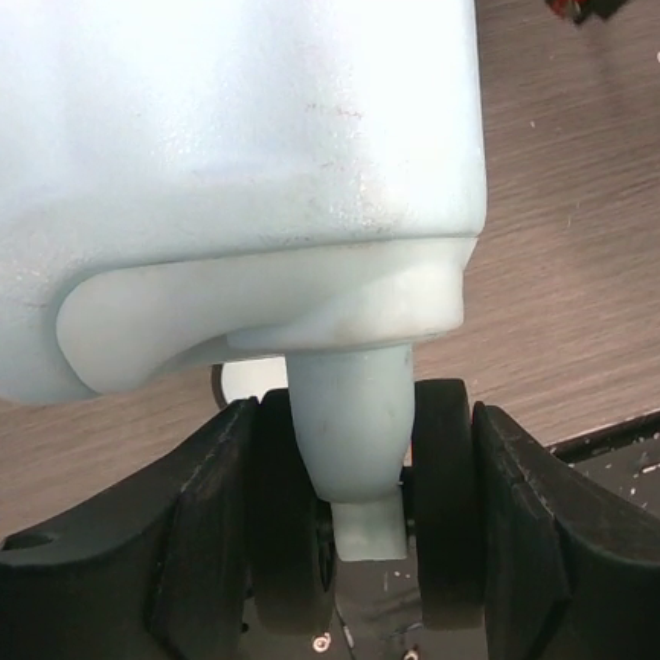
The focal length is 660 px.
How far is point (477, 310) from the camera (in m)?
0.36
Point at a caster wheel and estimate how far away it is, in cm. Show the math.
Position in the image: (447, 479)
Endpoints: (438, 379), (455, 629)
Size in pixels = sqrt((455 - 438)^2 + (629 - 379)^2) = 251 px
True size ≈ 4.9 cm
Depth = focal length * true size / size in pixels = 660 * 4.9 / 251 = 12.9 cm
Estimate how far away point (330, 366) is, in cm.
11.8
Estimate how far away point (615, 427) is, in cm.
37.4
